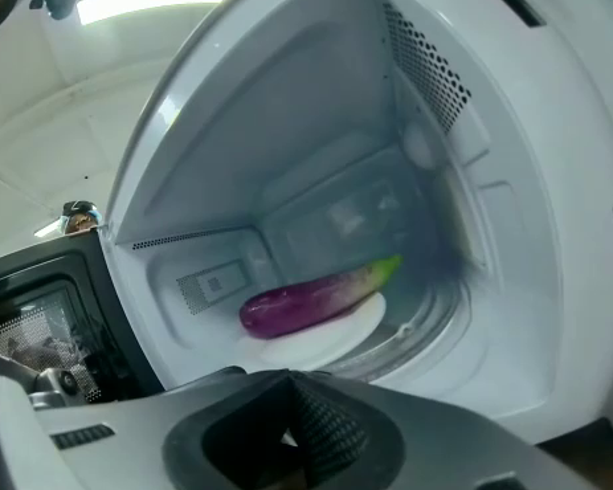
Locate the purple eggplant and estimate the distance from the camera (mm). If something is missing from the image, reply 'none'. (317, 301), 160 mm
